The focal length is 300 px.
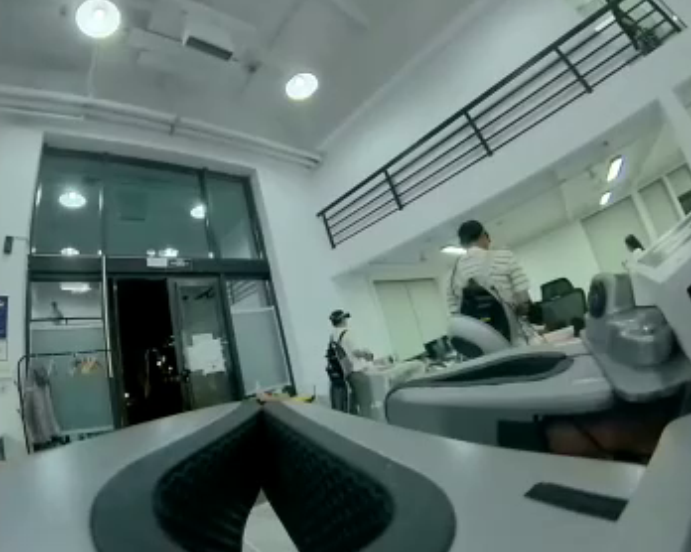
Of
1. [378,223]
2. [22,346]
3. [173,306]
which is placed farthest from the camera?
[378,223]

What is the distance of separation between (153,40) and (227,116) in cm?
216.0

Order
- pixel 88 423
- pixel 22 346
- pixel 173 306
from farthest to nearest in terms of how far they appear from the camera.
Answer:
pixel 173 306, pixel 88 423, pixel 22 346

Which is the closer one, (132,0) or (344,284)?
(132,0)

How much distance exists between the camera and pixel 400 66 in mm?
4527

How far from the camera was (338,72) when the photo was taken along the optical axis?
5.02 m

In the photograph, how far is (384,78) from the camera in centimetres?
474.8

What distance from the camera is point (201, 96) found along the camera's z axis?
4.32 m

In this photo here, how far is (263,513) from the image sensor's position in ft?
2.41

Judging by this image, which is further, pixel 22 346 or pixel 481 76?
pixel 481 76

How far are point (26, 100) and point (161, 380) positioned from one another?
405.5 centimetres

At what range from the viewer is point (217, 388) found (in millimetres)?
3619

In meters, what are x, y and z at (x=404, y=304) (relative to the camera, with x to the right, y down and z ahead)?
(1.355, 0.661, 7.100)

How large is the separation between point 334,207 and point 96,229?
159.45 inches

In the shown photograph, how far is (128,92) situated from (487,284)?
5215mm

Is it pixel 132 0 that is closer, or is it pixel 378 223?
pixel 132 0

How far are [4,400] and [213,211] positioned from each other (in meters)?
3.90

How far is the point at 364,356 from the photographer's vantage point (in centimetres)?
381.3

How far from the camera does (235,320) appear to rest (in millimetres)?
4179

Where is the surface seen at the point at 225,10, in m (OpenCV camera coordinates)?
(-1.493, -3.911, 3.186)

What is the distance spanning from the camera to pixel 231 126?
15.581 ft

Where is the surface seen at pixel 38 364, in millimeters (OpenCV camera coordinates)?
(-2881, 958, 1870)

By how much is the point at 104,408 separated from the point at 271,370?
7.893ft
